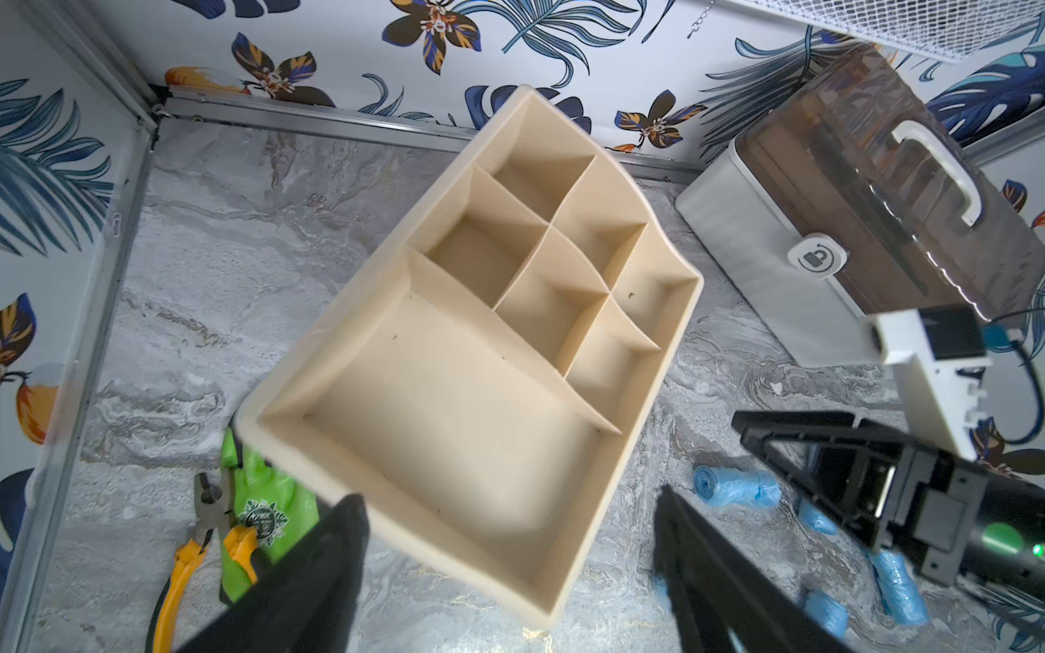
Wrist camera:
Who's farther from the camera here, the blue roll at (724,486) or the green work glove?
blue roll

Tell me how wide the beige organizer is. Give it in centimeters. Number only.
20.9

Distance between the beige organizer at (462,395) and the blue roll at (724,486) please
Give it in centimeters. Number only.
40.1

